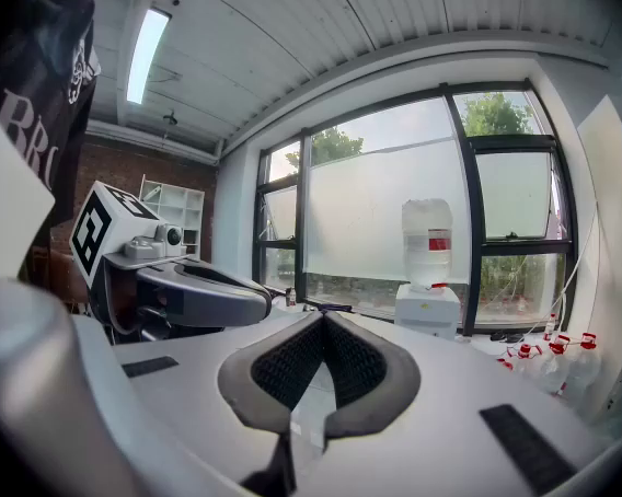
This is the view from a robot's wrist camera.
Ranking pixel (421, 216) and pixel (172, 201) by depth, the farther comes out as pixel (172, 201).
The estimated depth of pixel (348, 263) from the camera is 5.5ft.
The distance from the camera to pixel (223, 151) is 8.8ft.
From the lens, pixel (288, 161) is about 7.4ft away.
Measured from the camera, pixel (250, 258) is 8.4ft away.
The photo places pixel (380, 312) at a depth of 4.8ft.
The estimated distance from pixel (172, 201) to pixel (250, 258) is 5.4ft.
